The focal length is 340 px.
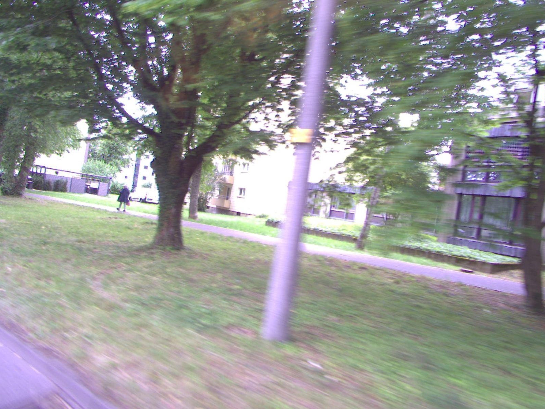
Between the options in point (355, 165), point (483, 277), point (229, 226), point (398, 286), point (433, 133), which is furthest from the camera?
point (229, 226)

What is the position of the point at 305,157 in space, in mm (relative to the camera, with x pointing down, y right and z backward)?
(-480, 358, -3561)

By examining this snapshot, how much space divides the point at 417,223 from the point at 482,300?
6.26m

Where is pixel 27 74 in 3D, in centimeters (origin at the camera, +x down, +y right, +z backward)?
(-238, -466, -678)

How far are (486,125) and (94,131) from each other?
735 cm

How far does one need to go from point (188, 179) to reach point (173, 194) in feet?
1.80

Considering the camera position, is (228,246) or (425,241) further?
(228,246)

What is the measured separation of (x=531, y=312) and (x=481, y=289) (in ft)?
5.74

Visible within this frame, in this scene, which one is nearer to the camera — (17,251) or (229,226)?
(17,251)

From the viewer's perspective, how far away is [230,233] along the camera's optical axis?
53.0 feet

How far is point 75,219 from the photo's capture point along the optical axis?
1485 cm

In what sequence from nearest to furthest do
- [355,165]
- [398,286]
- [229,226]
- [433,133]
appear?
1. [433,133]
2. [398,286]
3. [355,165]
4. [229,226]

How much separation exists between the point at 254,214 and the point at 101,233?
952 inches

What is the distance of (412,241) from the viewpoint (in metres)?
2.98

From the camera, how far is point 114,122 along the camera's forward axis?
7.12 m

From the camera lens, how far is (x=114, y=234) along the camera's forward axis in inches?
454

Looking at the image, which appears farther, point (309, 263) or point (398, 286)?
point (309, 263)

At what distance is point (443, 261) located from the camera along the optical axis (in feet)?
46.9

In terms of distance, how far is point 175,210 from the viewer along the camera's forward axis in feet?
29.1

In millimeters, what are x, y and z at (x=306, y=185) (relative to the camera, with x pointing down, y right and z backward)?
(-195, 366, -3551)

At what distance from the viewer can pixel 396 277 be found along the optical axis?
31.2 ft

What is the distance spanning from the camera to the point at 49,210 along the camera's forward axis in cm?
1715

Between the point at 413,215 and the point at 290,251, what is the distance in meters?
1.29
